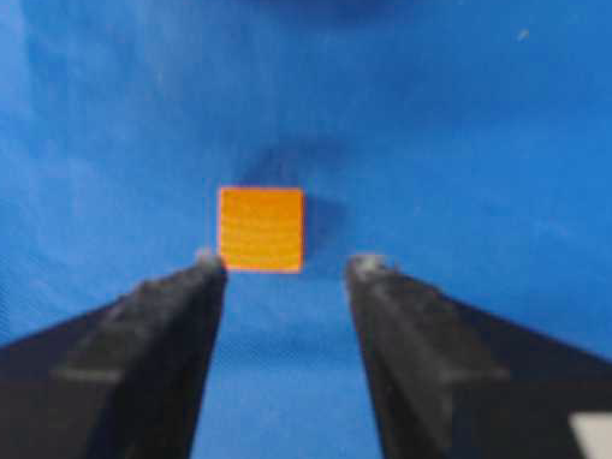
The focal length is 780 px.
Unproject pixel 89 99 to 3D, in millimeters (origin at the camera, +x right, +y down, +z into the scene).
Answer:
(-72, -43, 260)

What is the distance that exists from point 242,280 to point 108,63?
0.085 m

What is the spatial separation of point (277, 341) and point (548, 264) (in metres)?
0.093

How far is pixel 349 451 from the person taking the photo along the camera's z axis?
0.256 metres

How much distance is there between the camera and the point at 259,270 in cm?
25.8

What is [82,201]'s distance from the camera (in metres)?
0.259

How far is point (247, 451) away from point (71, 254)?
0.287 ft

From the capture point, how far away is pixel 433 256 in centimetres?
25.8

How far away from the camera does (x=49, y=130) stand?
0.853 feet

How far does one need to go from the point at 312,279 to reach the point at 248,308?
0.076ft

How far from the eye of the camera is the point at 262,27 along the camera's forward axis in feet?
0.856

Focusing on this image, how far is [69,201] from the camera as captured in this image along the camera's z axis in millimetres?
259

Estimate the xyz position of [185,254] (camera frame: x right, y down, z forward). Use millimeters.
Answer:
(-40, 8, 258)

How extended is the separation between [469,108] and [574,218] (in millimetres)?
50

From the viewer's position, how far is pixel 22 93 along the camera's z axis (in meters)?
0.261

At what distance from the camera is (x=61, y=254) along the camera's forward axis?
0.848 ft

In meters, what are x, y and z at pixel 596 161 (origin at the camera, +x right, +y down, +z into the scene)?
(0.095, -0.022, 0.258)

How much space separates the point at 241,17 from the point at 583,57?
4.48 inches
